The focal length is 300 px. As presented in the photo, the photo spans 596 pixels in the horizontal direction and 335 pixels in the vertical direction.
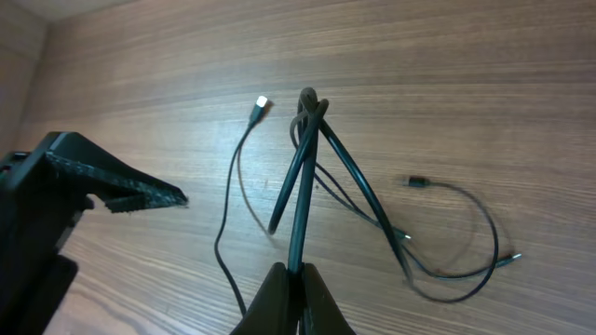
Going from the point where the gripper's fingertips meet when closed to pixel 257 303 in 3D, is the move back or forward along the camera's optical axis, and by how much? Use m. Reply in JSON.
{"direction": "back", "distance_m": 0.029}

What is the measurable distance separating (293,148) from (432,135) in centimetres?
18.2

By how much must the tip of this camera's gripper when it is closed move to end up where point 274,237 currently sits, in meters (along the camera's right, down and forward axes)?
(-0.028, 0.063, 0.322)

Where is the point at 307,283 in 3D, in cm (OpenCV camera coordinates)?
(0.3, 2.9, 7.6)

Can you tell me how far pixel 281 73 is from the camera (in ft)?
1.534

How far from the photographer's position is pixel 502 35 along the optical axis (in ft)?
1.163

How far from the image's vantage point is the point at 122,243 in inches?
20.81

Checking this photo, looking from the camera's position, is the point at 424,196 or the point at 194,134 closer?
the point at 424,196

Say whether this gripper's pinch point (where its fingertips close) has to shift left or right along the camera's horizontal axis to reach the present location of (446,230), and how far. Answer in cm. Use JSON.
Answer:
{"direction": "right", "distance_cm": 17.0}

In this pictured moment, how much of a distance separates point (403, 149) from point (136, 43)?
1.914ft

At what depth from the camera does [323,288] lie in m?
0.075

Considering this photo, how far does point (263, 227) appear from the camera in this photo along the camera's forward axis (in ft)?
1.398

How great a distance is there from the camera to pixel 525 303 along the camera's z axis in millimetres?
296

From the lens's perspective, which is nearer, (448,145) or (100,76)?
(448,145)

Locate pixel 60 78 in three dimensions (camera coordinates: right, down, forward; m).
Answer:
(-0.566, -0.213, 0.720)

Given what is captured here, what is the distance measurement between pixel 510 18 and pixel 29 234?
0.498 meters

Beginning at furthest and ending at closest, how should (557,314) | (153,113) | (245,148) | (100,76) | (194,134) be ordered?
(100,76), (153,113), (194,134), (245,148), (557,314)

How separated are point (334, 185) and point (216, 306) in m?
0.243

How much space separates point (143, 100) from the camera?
58.3 cm

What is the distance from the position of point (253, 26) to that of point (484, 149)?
397 millimetres

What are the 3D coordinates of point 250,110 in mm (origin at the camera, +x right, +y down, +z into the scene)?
(-69, -89, 476)

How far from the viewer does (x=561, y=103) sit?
31.8 cm

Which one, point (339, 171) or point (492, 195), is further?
point (339, 171)

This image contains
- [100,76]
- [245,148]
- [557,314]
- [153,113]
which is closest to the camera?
[557,314]

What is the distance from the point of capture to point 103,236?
55.1 centimetres

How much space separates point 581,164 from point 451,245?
0.150 m

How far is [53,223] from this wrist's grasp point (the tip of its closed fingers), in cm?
17.9
